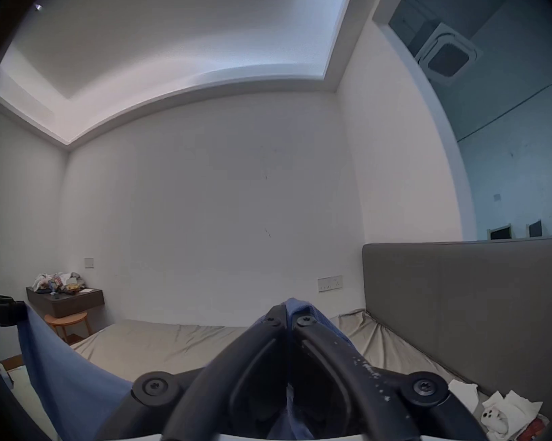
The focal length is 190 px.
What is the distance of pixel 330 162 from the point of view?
1350 millimetres

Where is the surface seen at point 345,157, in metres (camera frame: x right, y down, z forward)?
(0.524, -0.484, 1.355)

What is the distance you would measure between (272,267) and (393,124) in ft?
3.679

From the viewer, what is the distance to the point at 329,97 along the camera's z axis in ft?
4.698

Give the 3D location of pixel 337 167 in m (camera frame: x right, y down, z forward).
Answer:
(0.453, -0.400, 1.344)

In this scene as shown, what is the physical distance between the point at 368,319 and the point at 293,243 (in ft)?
2.365

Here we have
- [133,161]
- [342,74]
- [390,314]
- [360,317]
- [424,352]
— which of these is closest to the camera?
[424,352]

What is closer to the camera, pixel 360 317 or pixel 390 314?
pixel 390 314

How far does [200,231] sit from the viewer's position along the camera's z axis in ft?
4.212

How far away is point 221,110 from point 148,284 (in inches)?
59.40

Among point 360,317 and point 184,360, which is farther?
point 360,317

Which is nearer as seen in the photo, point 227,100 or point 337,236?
point 337,236

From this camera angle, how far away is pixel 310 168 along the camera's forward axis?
1342 millimetres

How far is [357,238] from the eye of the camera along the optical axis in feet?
4.181

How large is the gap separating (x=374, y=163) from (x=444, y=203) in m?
0.588

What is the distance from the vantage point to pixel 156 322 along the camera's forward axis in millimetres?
1198

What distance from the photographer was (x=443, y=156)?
19.57 inches

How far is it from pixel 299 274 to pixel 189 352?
0.848 m

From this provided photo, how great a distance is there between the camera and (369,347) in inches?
28.47

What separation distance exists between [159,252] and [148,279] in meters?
0.247

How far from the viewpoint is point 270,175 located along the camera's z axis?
133.5cm

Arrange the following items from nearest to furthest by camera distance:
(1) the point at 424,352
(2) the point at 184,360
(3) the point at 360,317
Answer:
(1) the point at 424,352, (2) the point at 184,360, (3) the point at 360,317

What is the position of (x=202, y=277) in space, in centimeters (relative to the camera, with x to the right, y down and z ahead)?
(-52.1, 39.2, 124.5)
